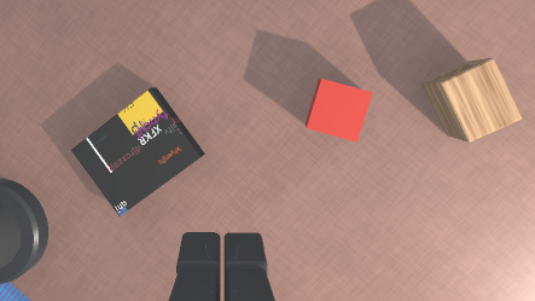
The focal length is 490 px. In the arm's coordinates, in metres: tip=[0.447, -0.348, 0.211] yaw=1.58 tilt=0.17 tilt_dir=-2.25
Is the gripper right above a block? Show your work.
Block: at (472, 99)
Going straight down, the gripper lands at: (268, 142)
Gap right in the picture ~ 0.134 m
Gap up in the picture ~ 0.036 m
Picture right, in the arm's axes = (cos(yaw), sin(yaw)) = (cos(1.58), sin(1.58)) = (-0.009, 1.000)
Picture up, in the arm's axes = (-sin(yaw), cos(yaw)) = (-1.000, -0.009)
Move = gap right * picture right + gap up * picture up = 0.134 * (-0.009, 1.000) + 0.036 * (-1.000, -0.009) = (-0.037, 0.134) m
New position = tip + move = (0.447, -0.348) + (-0.037, 0.134) = (0.410, -0.214) m
Length of the move = sqrt((-0.037)**2 + 0.134**2) = 0.139 m
Lined up (within 0.02 m)? 0.139 >= 0.02, so no
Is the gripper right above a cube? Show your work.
Cube: at (338, 109)
Going straight down, the gripper lands at: (268, 142)
Gap right in the picture ~ 0.050 m
Gap up in the picture ~ 0.028 m
Picture right, in the arm's axes = (cos(yaw), sin(yaw)) = (cos(1.58), sin(1.58)) = (-0.009, 1.000)
Picture up, in the arm's axes = (-sin(yaw), cos(yaw)) = (-1.000, -0.009)
Move = gap right * picture right + gap up * picture up = 0.050 * (-0.009, 1.000) + 0.028 * (-1.000, -0.009) = (-0.028, 0.050) m
New position = tip + move = (0.447, -0.348) + (-0.028, 0.050) = (0.419, -0.298) m
Length of the move = sqrt((-0.028)**2 + 0.050**2) = 0.057 m
Lined up (within 0.02 m)? 0.057 >= 0.02, so no
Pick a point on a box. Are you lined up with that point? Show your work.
Box: at (138, 151)
Going straight down, the gripper lands at: (268, 142)
Gap right in the picture ~ -0.101 m
Gap up in the picture ~ -0.007 m
Picture right, in the arm's axes = (cos(yaw), sin(yaw)) = (cos(1.58), sin(1.58)) = (-0.009, 1.000)
Picture up, in the arm's axes = (-sin(yaw), cos(yaw)) = (-1.000, -0.009)
Move = gap right * picture right + gap up * picture up = -0.101 * (-0.009, 1.000) + (-0.007) * (-1.000, -0.009) = (0.008, -0.101) m
New position = tip + move = (0.447, -0.348) + (0.008, -0.101) = (0.455, -0.449) m
Length of the move = sqrt(0.008**2 + (-0.101)**2) = 0.101 m
Lined up (within 0.02 m)? 0.101 >= 0.02, so no
